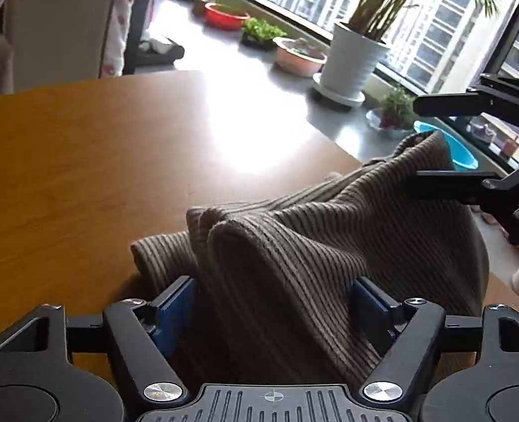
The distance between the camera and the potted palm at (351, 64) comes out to 1.8 m.
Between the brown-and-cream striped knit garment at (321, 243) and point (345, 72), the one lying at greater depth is point (345, 72).
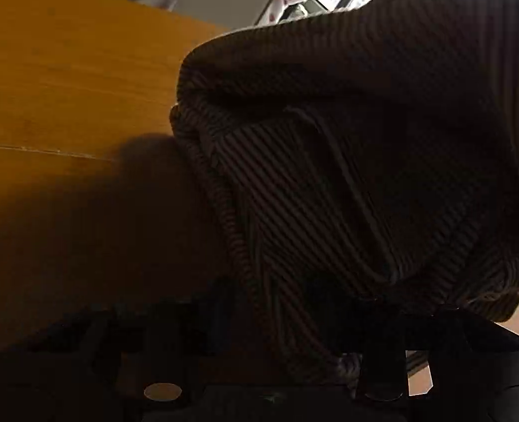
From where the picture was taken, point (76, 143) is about 0.2 m away.
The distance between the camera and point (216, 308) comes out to 0.1 m.
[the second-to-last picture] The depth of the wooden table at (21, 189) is 0.2 m.
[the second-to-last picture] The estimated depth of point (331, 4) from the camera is 2.3 m.
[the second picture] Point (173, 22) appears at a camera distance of 0.4 m.
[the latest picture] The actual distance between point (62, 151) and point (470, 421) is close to 0.2 m.
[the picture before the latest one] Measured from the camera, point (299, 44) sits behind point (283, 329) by 2.2 m.
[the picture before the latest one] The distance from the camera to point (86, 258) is 0.2 m.
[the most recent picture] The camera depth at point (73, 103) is 0.2 m.
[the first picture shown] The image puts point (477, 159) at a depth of 1.7 m.
